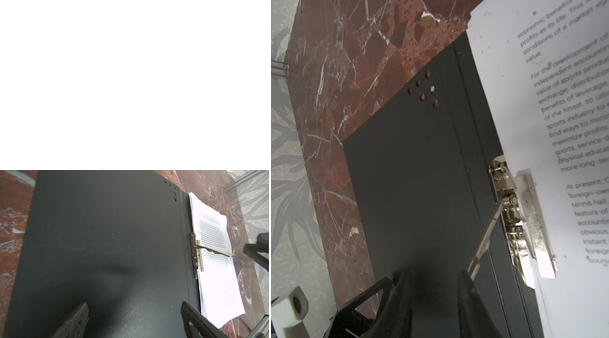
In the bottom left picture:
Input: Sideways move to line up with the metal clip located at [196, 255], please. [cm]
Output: 14.1 cm to the right.
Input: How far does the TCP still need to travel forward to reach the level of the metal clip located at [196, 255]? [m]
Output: 0.121 m.
